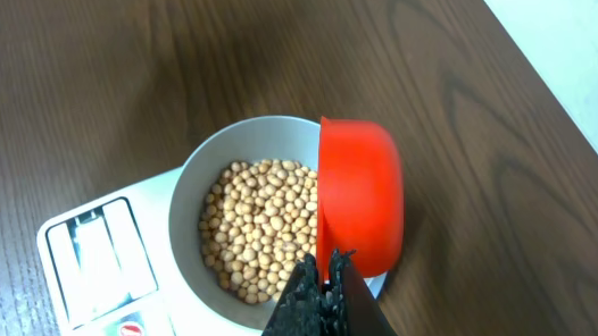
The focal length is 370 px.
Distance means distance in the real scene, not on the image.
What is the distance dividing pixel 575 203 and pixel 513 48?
0.173 m

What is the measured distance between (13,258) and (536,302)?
0.389 m

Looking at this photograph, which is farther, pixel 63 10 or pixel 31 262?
pixel 63 10

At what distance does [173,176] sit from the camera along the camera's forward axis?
0.264m

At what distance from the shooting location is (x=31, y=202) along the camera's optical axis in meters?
0.267

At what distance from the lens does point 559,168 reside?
1.110ft

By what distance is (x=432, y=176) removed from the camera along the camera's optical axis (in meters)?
0.317

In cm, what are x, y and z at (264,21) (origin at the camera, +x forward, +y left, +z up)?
(34.9, 3.3, 14.0)

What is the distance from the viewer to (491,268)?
29.6 centimetres

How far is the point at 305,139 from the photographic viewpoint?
0.765 feet

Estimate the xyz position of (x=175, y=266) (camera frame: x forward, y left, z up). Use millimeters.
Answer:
(185, 61, -48)

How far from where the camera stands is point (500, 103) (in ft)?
1.165

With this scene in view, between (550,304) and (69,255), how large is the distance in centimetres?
36.1

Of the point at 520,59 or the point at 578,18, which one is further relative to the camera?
the point at 520,59

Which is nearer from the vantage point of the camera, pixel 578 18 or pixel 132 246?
pixel 132 246

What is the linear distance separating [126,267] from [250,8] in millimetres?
252

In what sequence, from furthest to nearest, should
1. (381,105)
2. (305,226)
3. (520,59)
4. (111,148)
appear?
(520,59)
(381,105)
(111,148)
(305,226)

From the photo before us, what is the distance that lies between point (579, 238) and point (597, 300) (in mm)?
51

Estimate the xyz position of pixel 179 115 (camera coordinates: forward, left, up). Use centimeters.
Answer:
(30.5, 9.8, 4.4)

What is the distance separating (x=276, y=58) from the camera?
0.337 metres

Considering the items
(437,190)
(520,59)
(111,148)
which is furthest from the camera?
(520,59)

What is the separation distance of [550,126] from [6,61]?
19.26 inches

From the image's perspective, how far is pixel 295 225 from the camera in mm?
234
